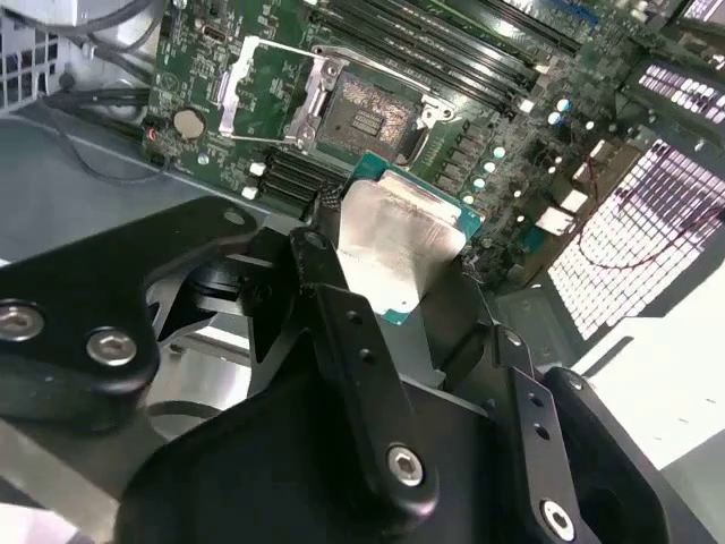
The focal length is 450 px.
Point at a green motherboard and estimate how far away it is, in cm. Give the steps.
Pixel: (487, 96)
Endpoints: (145, 142), (615, 142)
Size in pixels = 615 − 145 = 470 px
Actual size ≈ 32.9 cm
Depth = focal length × actual size ÷ size in pixels = 450 × 32.9 ÷ 470 = 31.5 cm
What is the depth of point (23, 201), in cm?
24.9
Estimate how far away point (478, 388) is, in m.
0.105
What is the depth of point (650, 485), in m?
0.084
